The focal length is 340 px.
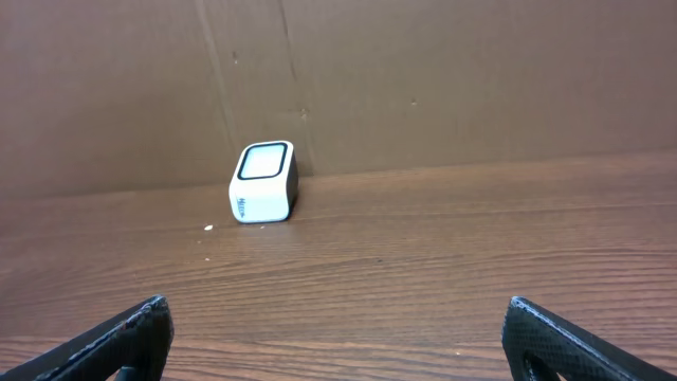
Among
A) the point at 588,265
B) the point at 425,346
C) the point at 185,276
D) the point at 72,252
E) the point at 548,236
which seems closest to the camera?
the point at 425,346

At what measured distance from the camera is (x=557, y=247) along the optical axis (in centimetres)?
37.5

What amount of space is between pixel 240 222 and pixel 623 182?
21.79 inches

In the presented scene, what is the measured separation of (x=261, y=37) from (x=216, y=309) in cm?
42.8

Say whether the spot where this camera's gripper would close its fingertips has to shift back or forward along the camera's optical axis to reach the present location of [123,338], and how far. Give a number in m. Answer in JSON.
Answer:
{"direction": "back", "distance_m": 0.021}

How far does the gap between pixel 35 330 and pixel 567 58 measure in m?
0.777

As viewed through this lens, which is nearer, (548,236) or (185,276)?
(548,236)

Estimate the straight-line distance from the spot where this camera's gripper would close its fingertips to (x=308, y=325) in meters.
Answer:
0.254

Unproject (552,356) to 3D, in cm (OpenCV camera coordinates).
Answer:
(4.7, 3.6, 7.4)

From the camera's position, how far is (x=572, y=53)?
50.4 cm

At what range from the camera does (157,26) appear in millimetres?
583

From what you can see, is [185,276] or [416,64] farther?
[416,64]

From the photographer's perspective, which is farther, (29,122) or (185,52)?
(29,122)

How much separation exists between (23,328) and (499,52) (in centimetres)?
71.7

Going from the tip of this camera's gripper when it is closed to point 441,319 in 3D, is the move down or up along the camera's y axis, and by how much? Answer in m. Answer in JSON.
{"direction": "down", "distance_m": 0.084}

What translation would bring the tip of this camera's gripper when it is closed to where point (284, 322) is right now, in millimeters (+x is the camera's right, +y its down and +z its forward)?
(-50, 96, 242)

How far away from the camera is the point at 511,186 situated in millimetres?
505

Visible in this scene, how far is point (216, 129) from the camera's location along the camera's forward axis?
25.51 inches

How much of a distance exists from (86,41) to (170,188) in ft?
0.993

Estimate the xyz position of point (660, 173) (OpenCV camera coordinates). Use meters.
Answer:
(0.460, -0.023, 0.481)

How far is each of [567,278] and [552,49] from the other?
356mm

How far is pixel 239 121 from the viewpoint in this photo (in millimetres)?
633

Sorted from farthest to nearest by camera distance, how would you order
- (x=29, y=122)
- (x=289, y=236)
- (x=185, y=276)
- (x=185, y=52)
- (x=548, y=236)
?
(x=29, y=122), (x=185, y=52), (x=289, y=236), (x=185, y=276), (x=548, y=236)

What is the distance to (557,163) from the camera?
1.814 feet

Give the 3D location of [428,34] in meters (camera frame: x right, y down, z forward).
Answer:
(0.144, -0.237, 0.524)

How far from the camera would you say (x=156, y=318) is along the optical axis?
8.7cm

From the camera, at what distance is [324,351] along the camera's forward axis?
0.985 feet
